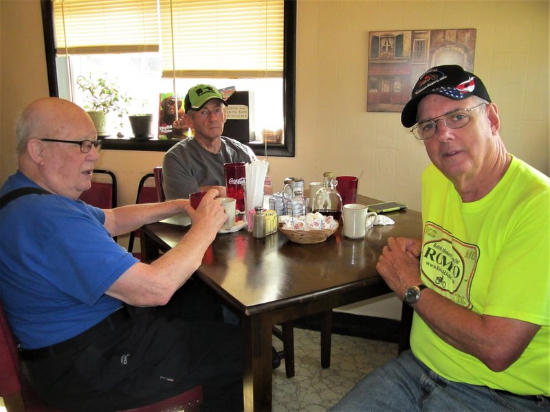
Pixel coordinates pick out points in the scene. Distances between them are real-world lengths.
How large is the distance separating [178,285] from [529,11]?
88.8 inches

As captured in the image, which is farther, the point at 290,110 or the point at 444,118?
the point at 290,110

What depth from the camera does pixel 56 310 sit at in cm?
119

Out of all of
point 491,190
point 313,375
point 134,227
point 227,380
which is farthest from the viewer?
point 313,375

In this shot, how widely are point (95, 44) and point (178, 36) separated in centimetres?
71

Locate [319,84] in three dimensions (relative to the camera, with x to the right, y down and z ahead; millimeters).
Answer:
(271, -746, 2670)

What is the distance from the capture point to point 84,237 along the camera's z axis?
1.12 metres

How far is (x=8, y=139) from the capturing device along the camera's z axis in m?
3.54

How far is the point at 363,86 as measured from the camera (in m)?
2.58

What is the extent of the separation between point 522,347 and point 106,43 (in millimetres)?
3229

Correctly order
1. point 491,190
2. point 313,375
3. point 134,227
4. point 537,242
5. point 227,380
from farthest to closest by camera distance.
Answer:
1. point 313,375
2. point 134,227
3. point 227,380
4. point 491,190
5. point 537,242

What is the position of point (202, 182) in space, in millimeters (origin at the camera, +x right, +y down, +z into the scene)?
(-387, -127, 2334)

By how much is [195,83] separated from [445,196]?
2.25 metres

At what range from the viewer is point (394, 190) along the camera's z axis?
265 centimetres

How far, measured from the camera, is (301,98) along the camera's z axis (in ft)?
8.96

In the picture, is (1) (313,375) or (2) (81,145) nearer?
(2) (81,145)

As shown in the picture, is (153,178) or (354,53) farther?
(153,178)

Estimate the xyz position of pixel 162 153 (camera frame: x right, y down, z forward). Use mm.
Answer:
(-811, -379, 3152)

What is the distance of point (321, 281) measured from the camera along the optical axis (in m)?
1.19

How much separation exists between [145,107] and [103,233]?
235 centimetres

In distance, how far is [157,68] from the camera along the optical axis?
125 inches

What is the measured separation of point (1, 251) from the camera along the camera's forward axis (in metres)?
1.15

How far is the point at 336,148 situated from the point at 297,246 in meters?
1.37
